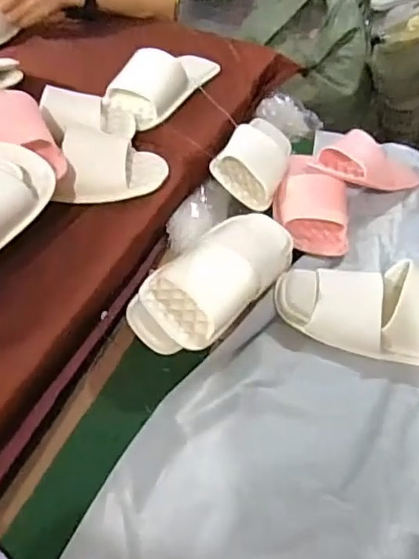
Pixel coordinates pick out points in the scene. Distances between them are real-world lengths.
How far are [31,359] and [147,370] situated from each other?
142mm

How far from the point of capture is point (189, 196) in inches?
27.96

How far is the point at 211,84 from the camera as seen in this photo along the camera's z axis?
0.83 metres

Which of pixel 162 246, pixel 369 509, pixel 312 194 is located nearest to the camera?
pixel 369 509

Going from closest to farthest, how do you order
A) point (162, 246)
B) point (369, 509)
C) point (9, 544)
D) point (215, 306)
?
point (9, 544) → point (369, 509) → point (215, 306) → point (162, 246)

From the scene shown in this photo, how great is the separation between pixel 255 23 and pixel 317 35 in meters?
0.24

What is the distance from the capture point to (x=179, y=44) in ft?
2.97

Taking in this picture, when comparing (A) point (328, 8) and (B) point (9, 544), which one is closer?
(B) point (9, 544)

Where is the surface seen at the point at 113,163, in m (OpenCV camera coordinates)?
(-0.106, -0.128, 0.607)

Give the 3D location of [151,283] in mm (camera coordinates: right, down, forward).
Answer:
(-63, 5, 591)

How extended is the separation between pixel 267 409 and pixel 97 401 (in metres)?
0.17

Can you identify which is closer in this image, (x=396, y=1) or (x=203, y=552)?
(x=203, y=552)

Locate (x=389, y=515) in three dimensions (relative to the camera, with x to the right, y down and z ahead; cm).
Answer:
(16.3, 21.3, 49.6)

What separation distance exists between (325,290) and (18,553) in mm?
411

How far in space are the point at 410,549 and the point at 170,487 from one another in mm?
215

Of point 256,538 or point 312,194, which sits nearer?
point 256,538

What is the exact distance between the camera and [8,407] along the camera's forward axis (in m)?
0.44

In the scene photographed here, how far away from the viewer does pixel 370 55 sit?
208.2cm

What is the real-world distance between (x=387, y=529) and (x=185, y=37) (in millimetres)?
805

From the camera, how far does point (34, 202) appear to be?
1.692ft

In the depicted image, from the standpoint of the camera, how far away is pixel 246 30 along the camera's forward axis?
2.08 meters

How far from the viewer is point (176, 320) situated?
1.871ft

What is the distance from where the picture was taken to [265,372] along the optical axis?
0.59 metres
